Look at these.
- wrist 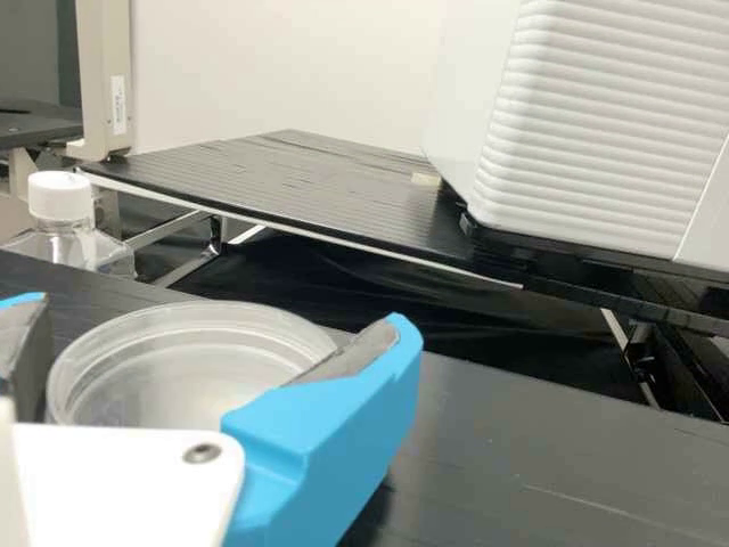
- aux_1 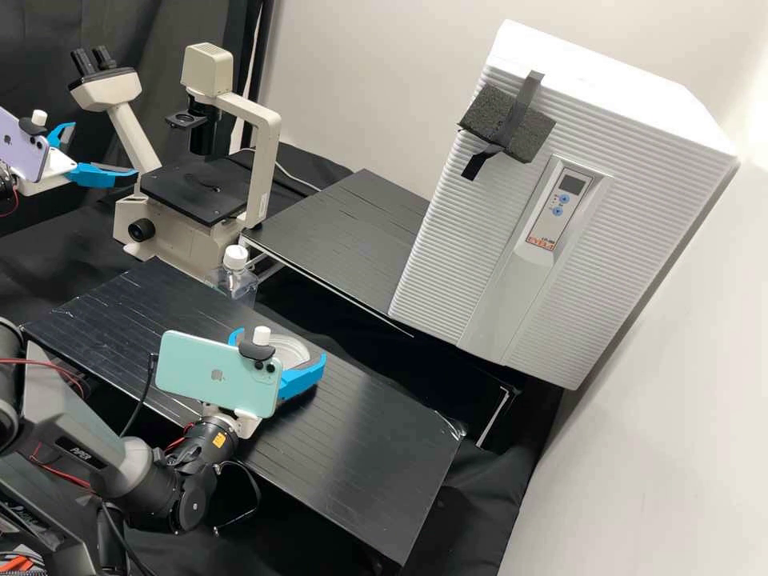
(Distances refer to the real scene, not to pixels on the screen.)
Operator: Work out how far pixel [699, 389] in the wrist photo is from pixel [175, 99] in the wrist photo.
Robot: 920 millimeters
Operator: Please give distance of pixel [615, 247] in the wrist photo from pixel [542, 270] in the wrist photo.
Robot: 67 millimeters
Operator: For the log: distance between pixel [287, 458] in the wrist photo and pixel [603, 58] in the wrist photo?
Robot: 268 millimeters
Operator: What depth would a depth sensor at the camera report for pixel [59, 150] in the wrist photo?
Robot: 395 millimeters
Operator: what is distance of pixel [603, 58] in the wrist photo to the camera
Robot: 262 millimeters
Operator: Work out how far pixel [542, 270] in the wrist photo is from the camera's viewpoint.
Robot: 357 millimeters
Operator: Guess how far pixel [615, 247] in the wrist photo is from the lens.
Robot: 295 millimeters
